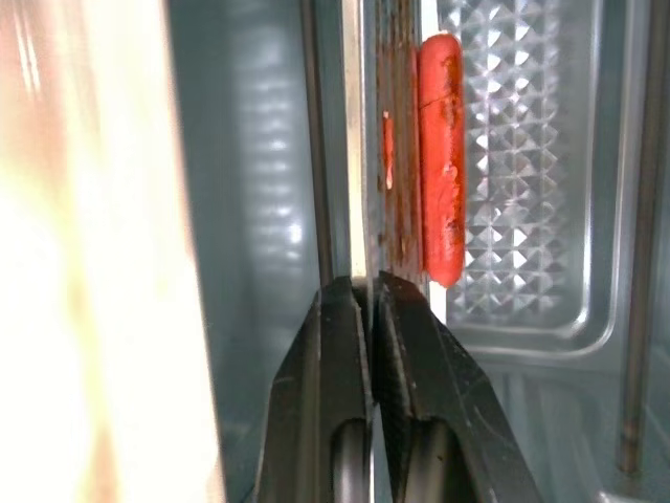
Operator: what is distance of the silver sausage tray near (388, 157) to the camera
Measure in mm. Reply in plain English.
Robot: Measured from the camera, the silver sausage tray near (388, 157) is 101 millimeters away.
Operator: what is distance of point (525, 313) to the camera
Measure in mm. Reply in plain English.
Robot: Measured from the camera, point (525, 313) is 313 millimeters away.
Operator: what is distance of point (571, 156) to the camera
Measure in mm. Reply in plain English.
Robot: Measured from the camera, point (571, 156) is 280 millimeters away.
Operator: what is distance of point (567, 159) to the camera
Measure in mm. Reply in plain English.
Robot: Measured from the camera, point (567, 159) is 281 millimeters away.
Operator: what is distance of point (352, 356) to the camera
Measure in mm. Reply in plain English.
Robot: Measured from the camera, point (352, 356) is 67 millimeters away.
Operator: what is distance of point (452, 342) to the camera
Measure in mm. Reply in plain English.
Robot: Measured from the camera, point (452, 342) is 70 millimeters away.
